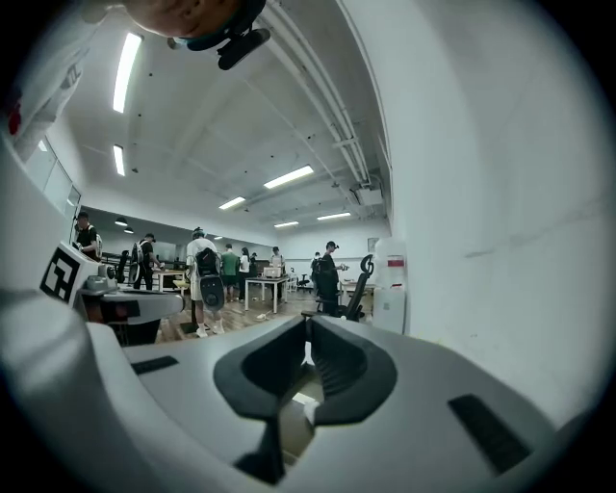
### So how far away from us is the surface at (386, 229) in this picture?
465.8 centimetres

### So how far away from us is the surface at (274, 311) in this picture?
295.7 centimetres

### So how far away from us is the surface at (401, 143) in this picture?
61.6 centimetres

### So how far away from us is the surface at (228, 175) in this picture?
367.1 centimetres

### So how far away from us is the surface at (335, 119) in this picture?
182.7 centimetres

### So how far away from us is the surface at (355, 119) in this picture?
203.0 centimetres

